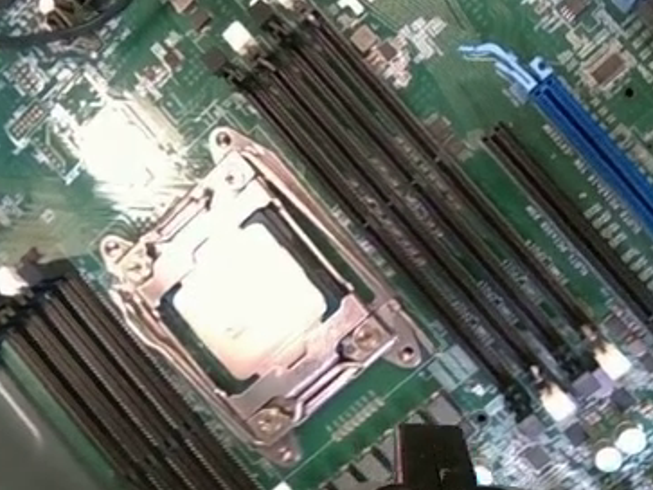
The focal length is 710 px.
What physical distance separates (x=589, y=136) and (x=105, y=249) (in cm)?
16.8

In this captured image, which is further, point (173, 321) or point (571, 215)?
point (173, 321)

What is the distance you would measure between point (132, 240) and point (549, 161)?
14.5 centimetres

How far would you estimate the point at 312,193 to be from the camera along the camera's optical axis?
237 mm

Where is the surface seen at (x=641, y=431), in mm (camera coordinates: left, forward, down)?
(-99, 215, 58)

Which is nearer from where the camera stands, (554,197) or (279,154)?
(554,197)

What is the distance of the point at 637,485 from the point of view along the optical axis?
22.1cm

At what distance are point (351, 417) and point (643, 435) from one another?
3.69 inches

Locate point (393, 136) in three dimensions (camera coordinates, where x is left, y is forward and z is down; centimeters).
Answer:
(-2.2, 22.9, -3.5)

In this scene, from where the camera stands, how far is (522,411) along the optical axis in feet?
0.716

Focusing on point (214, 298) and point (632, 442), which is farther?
point (214, 298)

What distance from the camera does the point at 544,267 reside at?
21.8cm

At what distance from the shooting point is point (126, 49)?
249mm

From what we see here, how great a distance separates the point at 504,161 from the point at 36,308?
0.171 metres

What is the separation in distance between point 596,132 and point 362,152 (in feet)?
0.240

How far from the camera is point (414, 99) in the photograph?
0.747 feet

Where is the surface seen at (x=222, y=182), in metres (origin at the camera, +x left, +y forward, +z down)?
(0.034, 0.238, -0.021)

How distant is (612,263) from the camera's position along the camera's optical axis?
0.678 ft

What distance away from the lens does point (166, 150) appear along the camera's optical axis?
24.9 centimetres

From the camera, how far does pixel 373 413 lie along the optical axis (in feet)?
0.782

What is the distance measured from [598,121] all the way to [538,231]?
0.127 feet
